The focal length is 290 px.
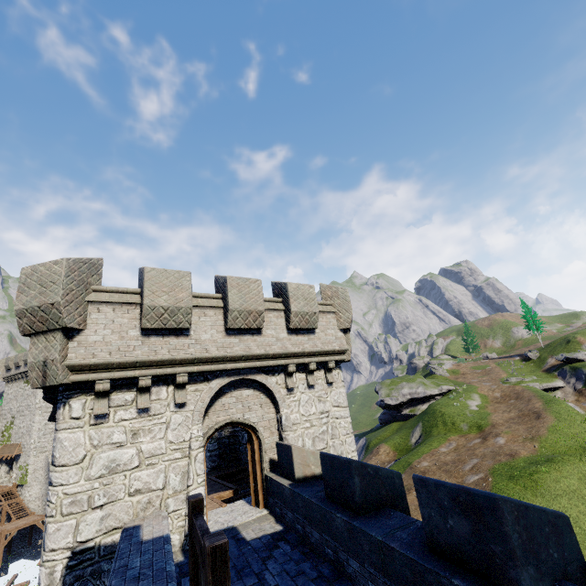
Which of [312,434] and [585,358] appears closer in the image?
[312,434]

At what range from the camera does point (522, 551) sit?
3283mm

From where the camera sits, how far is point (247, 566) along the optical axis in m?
6.48

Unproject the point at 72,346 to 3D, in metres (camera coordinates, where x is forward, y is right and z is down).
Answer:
(7.47, -5.62, 1.37)

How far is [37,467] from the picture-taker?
37.6 m

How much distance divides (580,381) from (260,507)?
181ft

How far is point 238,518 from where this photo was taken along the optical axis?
9000 mm

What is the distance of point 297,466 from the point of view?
8359mm

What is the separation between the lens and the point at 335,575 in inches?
226

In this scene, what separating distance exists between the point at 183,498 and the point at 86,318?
560 centimetres

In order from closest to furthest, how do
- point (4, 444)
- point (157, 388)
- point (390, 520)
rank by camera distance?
point (390, 520)
point (157, 388)
point (4, 444)

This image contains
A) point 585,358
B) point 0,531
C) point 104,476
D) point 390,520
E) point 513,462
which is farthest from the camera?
point 585,358

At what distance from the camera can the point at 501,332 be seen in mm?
77812

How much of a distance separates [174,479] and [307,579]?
4320mm

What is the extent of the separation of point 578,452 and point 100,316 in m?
39.7

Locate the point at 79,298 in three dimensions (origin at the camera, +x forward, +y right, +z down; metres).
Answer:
(7.71, -5.63, 0.16)

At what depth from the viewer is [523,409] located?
37188 mm

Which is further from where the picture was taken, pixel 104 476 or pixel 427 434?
pixel 427 434

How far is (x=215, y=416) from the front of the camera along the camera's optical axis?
381 inches

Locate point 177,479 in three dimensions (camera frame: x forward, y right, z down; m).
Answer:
(8.16, -3.23, 5.19)

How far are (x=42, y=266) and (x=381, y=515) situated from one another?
9736mm

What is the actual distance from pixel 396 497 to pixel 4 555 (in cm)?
5212

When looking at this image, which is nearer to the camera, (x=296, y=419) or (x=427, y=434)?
(x=296, y=419)
